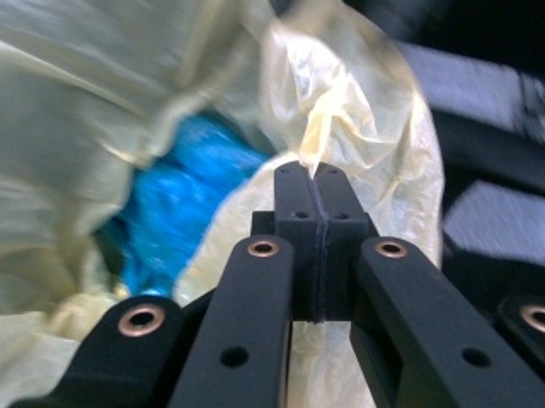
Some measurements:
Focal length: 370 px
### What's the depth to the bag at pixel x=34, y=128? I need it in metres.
about 0.233 meters

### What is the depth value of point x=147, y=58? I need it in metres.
about 0.250 meters

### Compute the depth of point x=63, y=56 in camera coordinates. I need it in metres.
about 0.225 meters

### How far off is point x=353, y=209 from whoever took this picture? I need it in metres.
about 0.094 meters

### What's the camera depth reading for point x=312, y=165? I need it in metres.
about 0.132 meters

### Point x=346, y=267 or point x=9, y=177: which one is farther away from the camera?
point x=9, y=177

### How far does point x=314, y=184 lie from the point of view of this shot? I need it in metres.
about 0.115 meters

